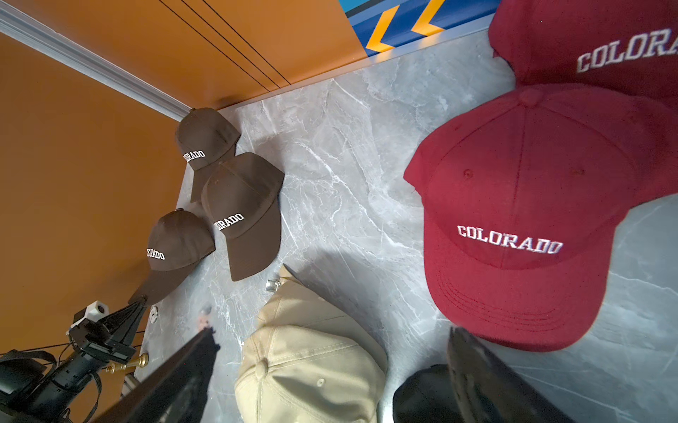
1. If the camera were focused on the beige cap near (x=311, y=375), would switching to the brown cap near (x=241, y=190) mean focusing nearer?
No
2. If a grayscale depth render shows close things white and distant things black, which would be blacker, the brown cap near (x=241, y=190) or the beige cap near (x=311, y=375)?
The brown cap
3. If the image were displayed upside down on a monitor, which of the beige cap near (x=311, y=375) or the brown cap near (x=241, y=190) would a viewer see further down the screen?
The brown cap
